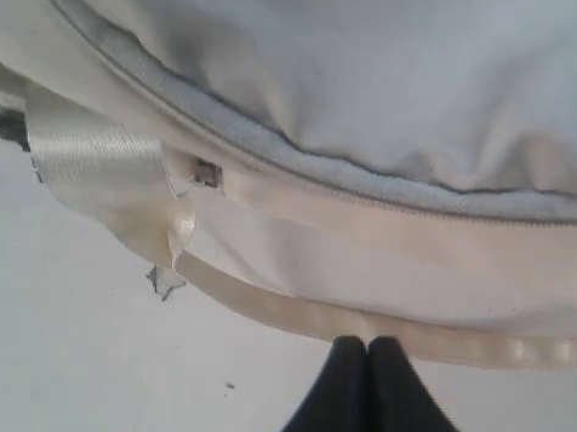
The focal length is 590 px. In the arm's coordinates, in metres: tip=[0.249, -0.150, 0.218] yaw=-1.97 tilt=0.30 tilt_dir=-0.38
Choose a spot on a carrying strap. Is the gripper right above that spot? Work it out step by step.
Carrying strap: pixel (102, 167)
Where the gripper would land: (363, 259)
Gap right in the picture ≈ -0.083 m
Gap up in the picture ≈ 0.045 m
Picture right, in the arm's axes = (cos(yaw), sin(yaw)) = (cos(-1.97), sin(-1.97)) = (-0.389, -0.921)
Picture up, in the arm's axes = (-sin(yaw), cos(yaw)) = (0.921, -0.389)
Move = gap right × picture right + gap up × picture up = -0.083 × (-0.389, -0.921) + 0.045 × (0.921, -0.389) = (0.074, 0.059) m
Goal = tip + move = (0.249, -0.150) + (0.074, 0.059) = (0.323, -0.091) m
Distance to move = √(0.074² + 0.059²) = 0.095 m
Lined up (within 0.02 m)? 0.095 ≥ 0.02, so no
